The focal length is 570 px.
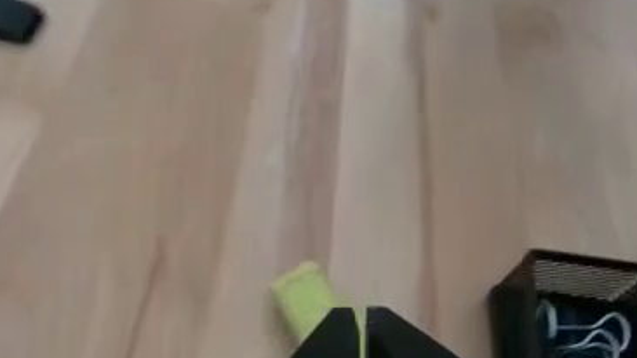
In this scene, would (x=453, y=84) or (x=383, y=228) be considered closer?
(x=383, y=228)

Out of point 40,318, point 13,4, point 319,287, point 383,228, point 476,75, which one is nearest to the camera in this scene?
point 40,318

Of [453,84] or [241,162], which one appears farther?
[453,84]

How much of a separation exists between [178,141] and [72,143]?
0.154 ft

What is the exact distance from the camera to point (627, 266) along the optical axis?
222mm

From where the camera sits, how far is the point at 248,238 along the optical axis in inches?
9.38

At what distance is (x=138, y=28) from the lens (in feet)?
1.00

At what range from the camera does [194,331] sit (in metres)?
0.21

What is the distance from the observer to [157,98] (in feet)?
0.91

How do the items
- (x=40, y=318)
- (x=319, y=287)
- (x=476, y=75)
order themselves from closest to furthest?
(x=40, y=318), (x=319, y=287), (x=476, y=75)

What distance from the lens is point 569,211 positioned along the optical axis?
0.28 meters

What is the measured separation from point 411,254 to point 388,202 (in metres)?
0.03

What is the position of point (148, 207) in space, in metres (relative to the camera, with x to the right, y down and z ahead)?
(-0.073, 0.012, 0.239)

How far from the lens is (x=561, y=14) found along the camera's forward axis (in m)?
0.38

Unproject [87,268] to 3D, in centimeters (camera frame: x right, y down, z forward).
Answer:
(-9.1, 3.5, 21.7)

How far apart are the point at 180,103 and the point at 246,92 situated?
34 millimetres

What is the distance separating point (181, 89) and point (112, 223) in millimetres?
84

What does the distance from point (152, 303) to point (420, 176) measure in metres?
0.14

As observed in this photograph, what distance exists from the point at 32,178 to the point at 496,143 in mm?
225

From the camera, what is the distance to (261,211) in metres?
0.25

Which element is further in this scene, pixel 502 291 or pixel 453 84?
pixel 453 84

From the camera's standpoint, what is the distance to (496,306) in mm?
235

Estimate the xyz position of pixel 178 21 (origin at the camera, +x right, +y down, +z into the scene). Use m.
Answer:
(-0.077, -0.086, 0.315)
